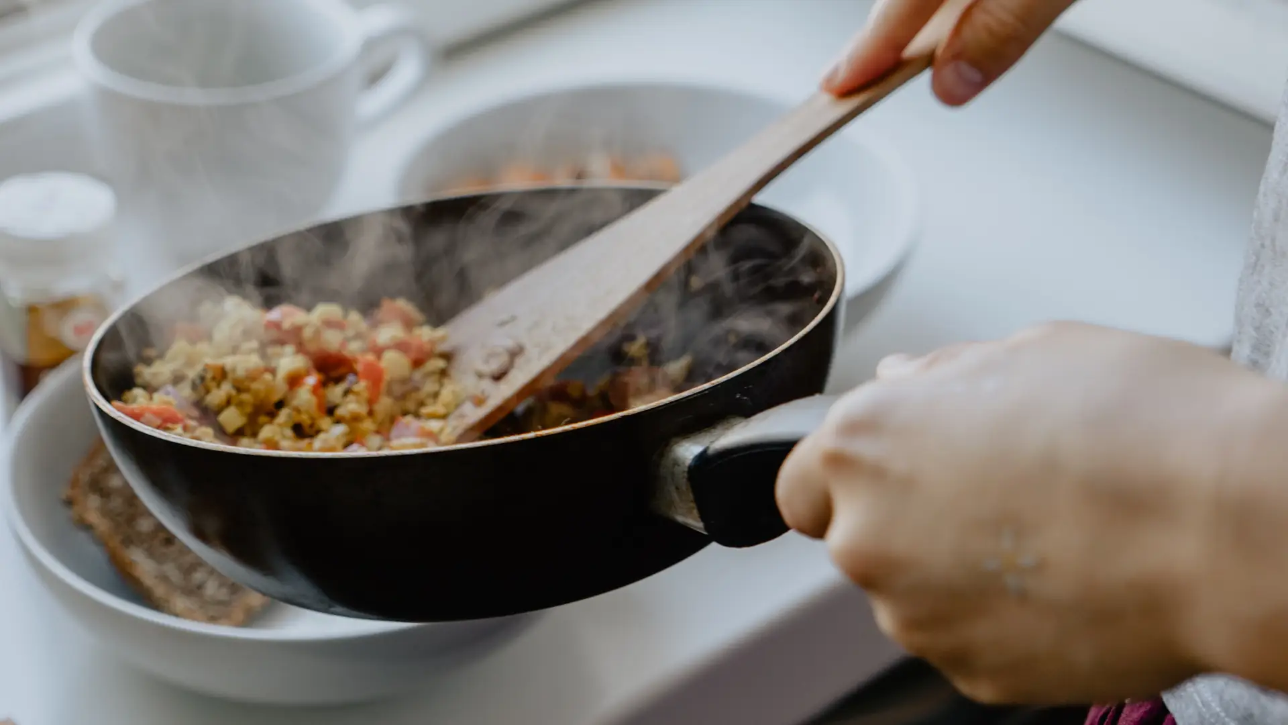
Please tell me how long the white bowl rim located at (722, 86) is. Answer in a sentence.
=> The longest measurement of the white bowl rim located at (722, 86) is around 0.204 m.
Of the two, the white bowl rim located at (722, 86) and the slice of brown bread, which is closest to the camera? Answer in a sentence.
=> Looking at the white bowl rim located at (722, 86) and the slice of brown bread, what sits nearer the lens is the slice of brown bread.
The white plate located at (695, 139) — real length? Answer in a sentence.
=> The span of the white plate located at (695, 139) along its longest direction is 0.214 m.
